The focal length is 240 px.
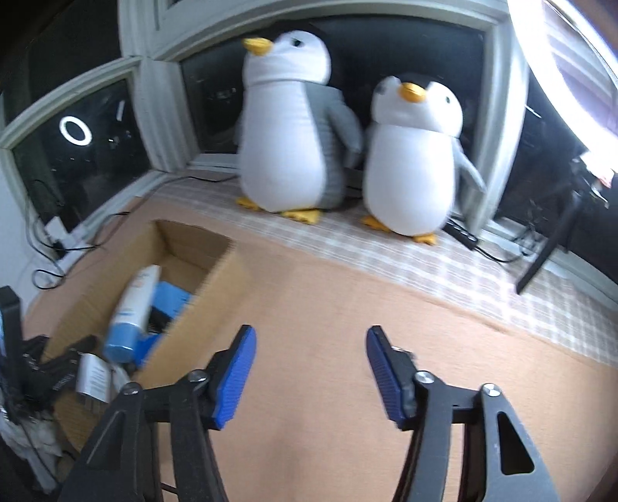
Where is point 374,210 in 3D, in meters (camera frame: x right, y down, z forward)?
(0.084, -0.076, 0.295)

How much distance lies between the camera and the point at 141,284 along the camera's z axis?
227mm

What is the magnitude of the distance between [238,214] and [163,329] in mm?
221

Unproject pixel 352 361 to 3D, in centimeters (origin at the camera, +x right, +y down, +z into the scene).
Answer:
(3.8, 8.2, 19.8)

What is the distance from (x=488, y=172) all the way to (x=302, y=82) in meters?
0.266

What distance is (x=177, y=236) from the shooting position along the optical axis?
27.1 cm

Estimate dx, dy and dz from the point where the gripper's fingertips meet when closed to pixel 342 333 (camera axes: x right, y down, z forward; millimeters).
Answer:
(30, 25, 89)

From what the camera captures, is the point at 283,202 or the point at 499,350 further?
the point at 283,202

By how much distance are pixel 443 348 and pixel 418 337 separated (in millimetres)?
29

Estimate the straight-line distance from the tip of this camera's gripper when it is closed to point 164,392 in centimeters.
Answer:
8.4

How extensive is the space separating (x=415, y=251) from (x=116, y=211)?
0.648 metres

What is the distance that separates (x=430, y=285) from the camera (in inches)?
9.76

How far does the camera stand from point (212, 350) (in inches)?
8.27

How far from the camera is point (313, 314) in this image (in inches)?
9.23

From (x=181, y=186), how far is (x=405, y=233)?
0.485 m

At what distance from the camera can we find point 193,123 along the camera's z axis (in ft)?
1.612

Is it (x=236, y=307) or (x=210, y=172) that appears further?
(x=210, y=172)

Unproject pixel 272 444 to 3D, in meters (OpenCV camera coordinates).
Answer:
(-0.030, 0.141, 0.152)

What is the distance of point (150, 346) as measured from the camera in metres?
0.183

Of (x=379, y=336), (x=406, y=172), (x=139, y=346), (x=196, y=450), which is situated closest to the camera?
(x=196, y=450)

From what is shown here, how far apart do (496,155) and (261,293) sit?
13.46 inches

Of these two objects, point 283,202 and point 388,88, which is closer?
point 388,88

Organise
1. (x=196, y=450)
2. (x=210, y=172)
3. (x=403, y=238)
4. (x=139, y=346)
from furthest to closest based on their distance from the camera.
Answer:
(x=210, y=172), (x=403, y=238), (x=139, y=346), (x=196, y=450)

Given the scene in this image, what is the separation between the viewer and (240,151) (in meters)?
0.328

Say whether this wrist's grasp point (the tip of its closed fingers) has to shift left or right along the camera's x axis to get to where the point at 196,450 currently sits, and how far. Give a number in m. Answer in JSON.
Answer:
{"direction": "left", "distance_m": 0.030}

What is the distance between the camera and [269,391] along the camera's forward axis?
184mm

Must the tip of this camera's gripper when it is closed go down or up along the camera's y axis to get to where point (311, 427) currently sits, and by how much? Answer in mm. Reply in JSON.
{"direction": "down", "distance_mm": 91}
